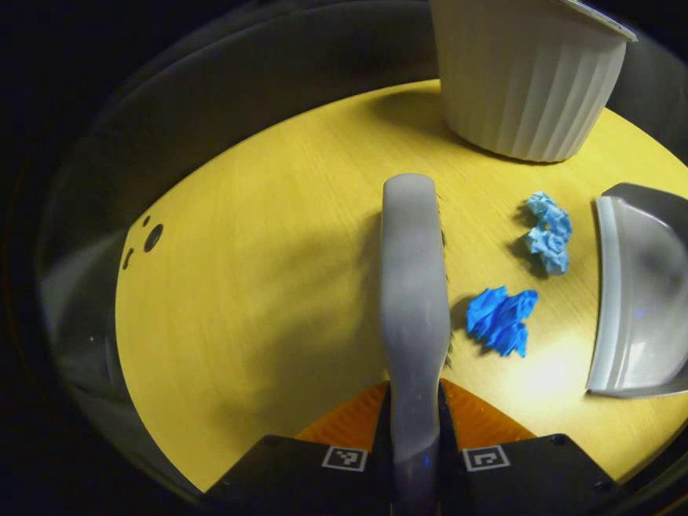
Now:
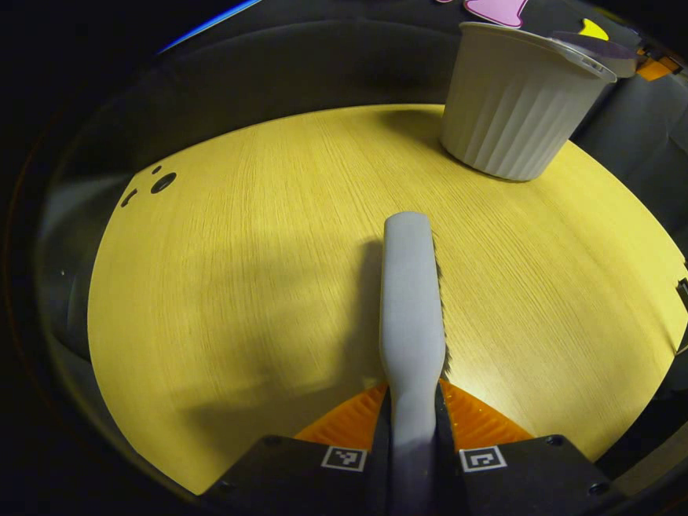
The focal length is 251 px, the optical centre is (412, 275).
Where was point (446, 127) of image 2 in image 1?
[449, 106]
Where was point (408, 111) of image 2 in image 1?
[399, 94]
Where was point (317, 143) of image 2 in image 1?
[298, 155]
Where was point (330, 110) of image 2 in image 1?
[311, 110]
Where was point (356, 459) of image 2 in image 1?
on the gripper
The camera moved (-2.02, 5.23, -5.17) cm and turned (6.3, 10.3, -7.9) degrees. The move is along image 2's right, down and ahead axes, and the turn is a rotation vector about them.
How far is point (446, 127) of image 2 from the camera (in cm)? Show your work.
Same point in image 1: (449, 106)
Lens distortion: too large to triangulate
Depth ≈ 26.4 cm
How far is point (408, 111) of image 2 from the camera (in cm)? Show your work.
Same point in image 1: (399, 94)
Lens distortion: too large to triangulate
Depth ≈ 35.2 cm
